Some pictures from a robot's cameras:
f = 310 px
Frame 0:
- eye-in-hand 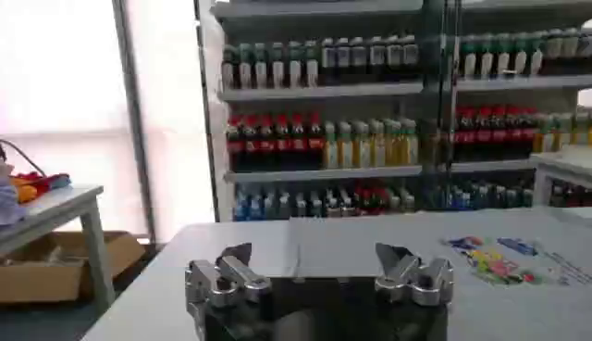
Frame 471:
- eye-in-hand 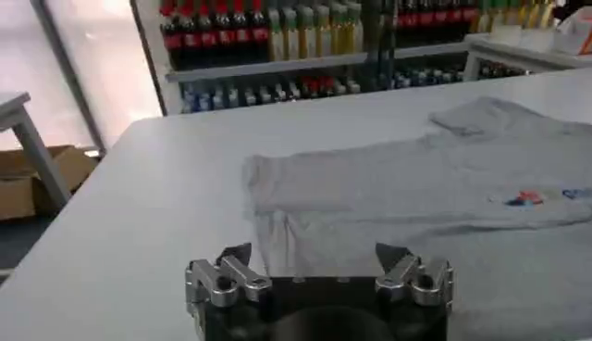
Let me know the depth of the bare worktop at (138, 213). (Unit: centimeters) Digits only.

37.4

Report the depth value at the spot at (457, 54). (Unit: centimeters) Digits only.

163.2

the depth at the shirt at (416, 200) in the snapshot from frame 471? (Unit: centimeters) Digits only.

36.2

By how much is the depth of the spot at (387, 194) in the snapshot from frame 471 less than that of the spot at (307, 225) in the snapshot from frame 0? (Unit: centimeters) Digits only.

23.2

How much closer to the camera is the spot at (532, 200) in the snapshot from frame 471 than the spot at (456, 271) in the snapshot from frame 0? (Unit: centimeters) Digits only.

7.9

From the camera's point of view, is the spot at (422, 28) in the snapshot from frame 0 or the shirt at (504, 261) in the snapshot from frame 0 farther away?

spot at (422, 28) in the snapshot from frame 0

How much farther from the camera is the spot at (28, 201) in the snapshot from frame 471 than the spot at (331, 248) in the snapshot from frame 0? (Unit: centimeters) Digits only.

108.9

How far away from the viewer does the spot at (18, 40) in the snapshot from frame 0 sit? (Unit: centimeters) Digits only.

181.8

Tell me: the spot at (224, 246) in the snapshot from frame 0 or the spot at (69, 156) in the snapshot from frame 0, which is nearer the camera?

spot at (224, 246) in the snapshot from frame 0

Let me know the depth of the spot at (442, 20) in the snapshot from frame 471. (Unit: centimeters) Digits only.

139.2

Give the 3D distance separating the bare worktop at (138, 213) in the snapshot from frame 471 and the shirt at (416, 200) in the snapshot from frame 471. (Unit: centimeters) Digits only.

33.8

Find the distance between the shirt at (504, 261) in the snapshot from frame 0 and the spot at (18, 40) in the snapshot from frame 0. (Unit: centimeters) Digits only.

257.1

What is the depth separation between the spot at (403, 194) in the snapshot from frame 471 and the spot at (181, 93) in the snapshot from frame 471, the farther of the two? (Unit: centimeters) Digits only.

111.3

